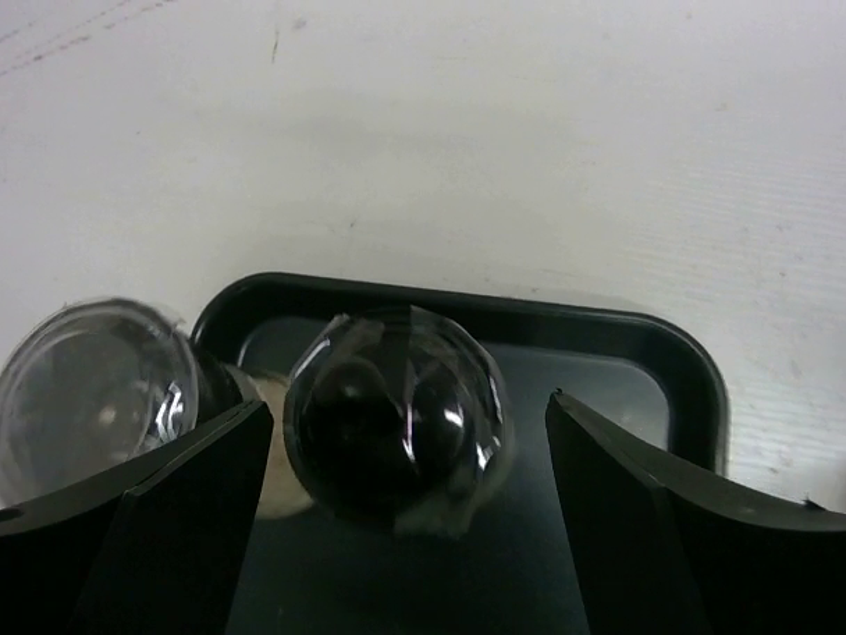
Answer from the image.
Q: What distance is the dark-capped jar at pixel column 393, row 418 from the robot's fingertips in centimeters?
A: Roughly 0.9 cm.
Q: Tell the distance of the fingers tips to the grey-capped jar at pixel column 89, row 397. Use centimeters.
A: Roughly 8.2 cm.
